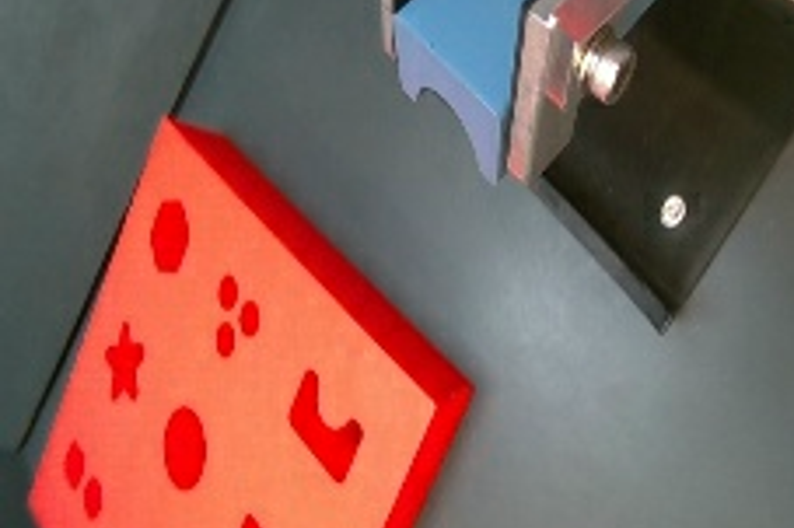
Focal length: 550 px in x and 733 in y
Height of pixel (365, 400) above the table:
50 millimeters
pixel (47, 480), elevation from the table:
49 millimeters
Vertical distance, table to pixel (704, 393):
0 millimeters
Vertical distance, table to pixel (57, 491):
49 millimeters
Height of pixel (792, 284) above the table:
0 millimeters
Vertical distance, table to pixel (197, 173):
50 millimeters
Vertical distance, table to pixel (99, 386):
49 millimeters
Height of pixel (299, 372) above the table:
50 millimeters
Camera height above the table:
282 millimeters
